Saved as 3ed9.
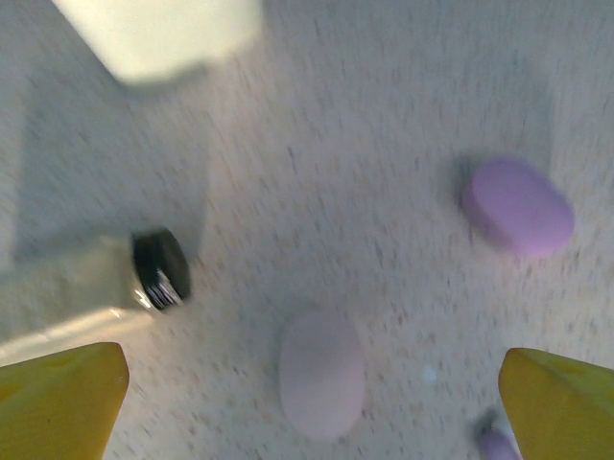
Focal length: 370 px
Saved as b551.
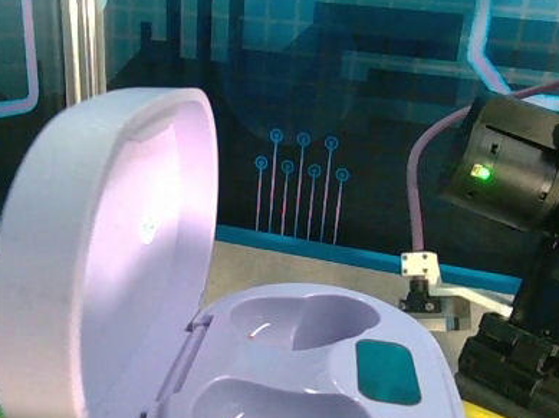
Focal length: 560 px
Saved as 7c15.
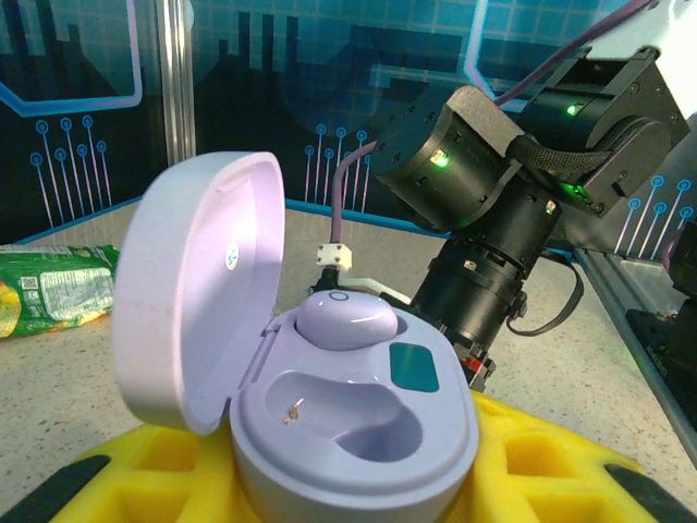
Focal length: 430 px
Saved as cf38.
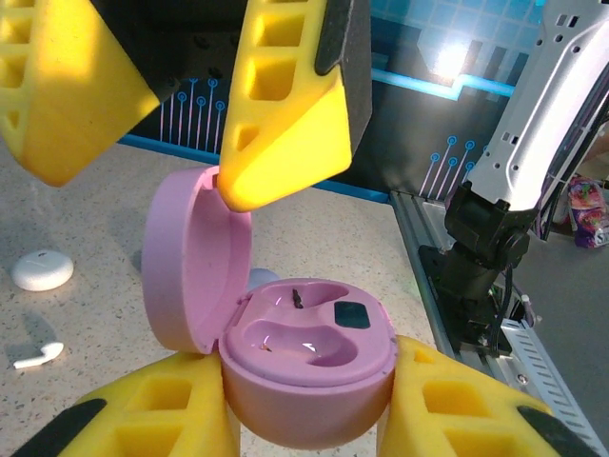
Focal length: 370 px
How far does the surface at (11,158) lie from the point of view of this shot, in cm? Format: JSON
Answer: {"answer_cm": 54.3}
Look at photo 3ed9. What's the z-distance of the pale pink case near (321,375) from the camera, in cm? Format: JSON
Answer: {"answer_cm": 19.9}
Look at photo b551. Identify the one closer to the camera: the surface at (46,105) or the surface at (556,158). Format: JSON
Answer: {"answer": "surface at (556,158)"}
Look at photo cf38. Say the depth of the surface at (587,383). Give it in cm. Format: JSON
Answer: {"answer_cm": 40.2}
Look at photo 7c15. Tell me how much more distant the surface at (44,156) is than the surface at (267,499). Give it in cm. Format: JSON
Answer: {"answer_cm": 50.6}
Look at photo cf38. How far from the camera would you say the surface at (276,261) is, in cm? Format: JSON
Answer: {"answer_cm": 46.8}
